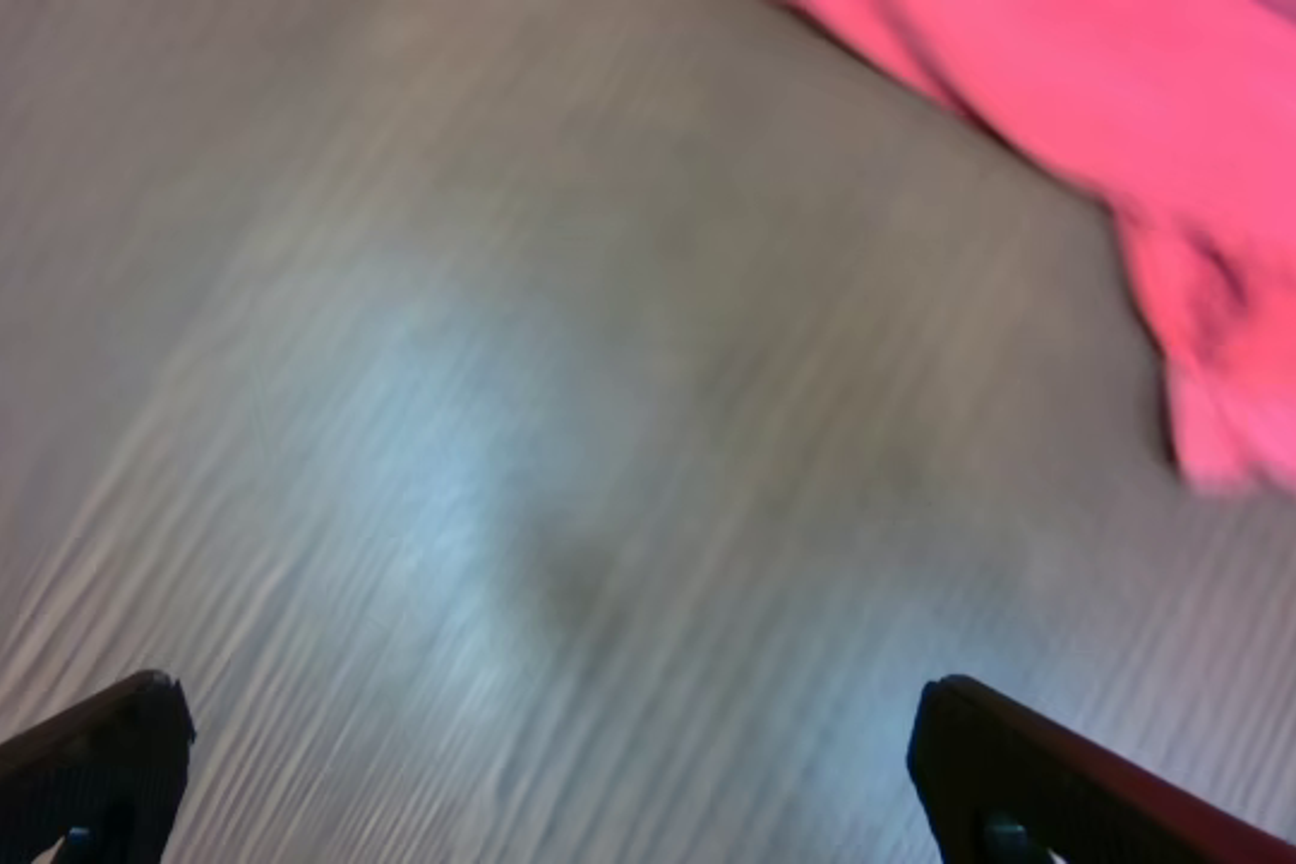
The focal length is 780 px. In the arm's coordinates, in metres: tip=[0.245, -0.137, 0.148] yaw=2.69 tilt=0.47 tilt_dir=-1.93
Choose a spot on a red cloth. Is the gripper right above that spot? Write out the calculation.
Red cloth: pixel (1158, 94)
Where the gripper would land: (574, 555)
Error right in the picture ≈ 0.185 m
Error up in the picture ≈ 0.150 m
Picture right, in the arm's axes = (cos(yaw), sin(yaw)) = (cos(2.69), sin(2.69)) = (-0.900, 0.436)
Picture up, in the arm's axes = (-sin(yaw), cos(yaw)) = (-0.436, -0.900)
Move = error right * picture right + error up * picture up = 0.185 * (-0.900, 0.436) + 0.150 * (-0.436, -0.900) = (-0.232, -0.054) m
Goal = tip + move = (0.245, -0.137) + (-0.232, -0.054) = (0.013, -0.191) m
Distance to move = sqrt((-0.232)^2 + (-0.054)^2) = 0.238 m
Lined up (within 0.02 m)? 0.238 >= 0.02, so no
